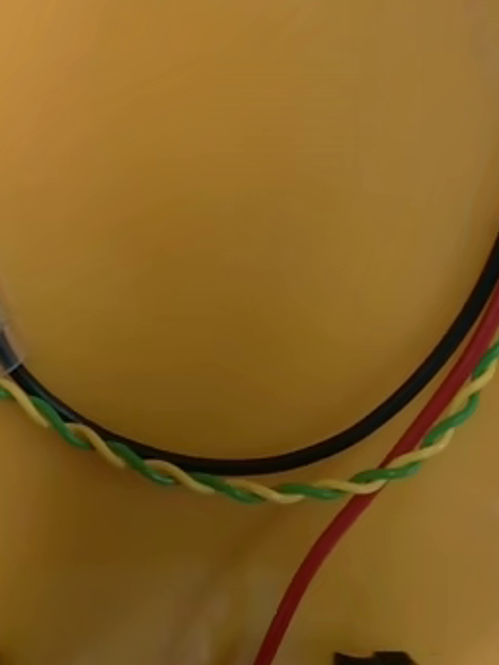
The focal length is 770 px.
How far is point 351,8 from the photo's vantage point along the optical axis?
0.077 meters

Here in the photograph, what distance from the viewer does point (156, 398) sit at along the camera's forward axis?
91mm

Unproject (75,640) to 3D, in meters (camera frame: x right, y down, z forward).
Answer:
(-0.024, 0.041, 0.103)

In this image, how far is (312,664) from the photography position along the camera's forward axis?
0.353 ft

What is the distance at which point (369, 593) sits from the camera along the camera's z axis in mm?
104

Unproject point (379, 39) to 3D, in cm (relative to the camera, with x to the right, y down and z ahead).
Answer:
(1.3, -3.0, 7.9)

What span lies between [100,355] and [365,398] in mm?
32

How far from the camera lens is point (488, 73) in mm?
81

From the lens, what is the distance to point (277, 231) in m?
0.085

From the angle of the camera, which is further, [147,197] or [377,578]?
[377,578]

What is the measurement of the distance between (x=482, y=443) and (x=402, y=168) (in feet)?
0.117

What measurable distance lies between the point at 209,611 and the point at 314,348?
39 millimetres

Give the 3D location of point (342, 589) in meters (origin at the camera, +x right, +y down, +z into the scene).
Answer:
(0.012, 0.034, 0.103)

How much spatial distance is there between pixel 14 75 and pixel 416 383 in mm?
57

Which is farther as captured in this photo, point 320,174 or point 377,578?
point 377,578

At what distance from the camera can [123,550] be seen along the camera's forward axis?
9.8cm

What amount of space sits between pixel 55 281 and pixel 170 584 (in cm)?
4.3

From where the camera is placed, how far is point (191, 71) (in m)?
0.078

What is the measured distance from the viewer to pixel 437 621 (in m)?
0.107
